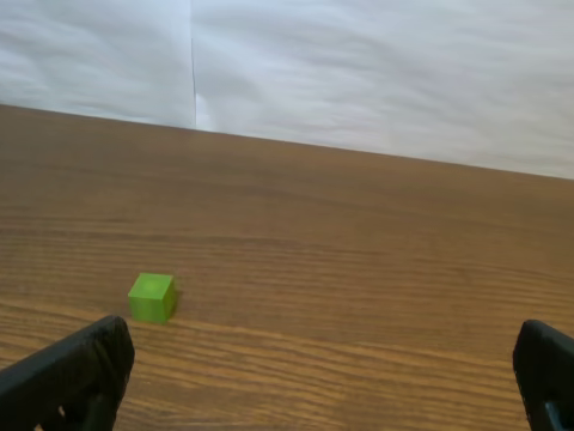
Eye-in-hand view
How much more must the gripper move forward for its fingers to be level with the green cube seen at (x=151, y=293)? 16.3 centimeters
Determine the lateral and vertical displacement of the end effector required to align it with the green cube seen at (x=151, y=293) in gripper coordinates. 13.5 centimeters left, 12.0 centimeters down
